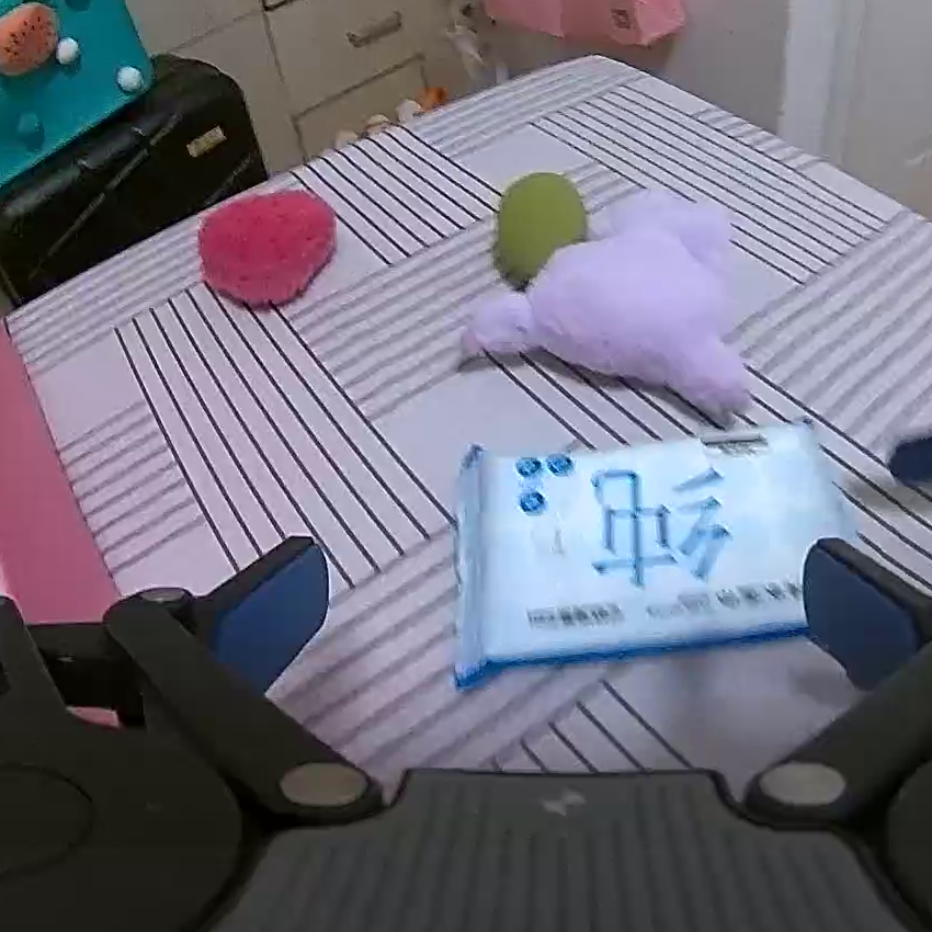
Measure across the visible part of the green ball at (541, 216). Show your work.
Real span ≈ 4.7 cm
Edge pixels: (492, 257), (577, 188)
Span in pixels = √((577 - 492)² + (257 - 188)²) = 109 px
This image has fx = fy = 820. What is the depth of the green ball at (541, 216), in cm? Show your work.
Depth = focal length · real span / span in pixels = 820 · 4.7 / 109 = 35.4 cm
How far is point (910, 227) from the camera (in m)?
0.37
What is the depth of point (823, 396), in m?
0.30
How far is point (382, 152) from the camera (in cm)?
44.7
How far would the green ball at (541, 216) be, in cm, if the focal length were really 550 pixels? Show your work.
Depth = focal length · real span / span in pixels = 550 · 4.7 / 109 = 23.7 cm
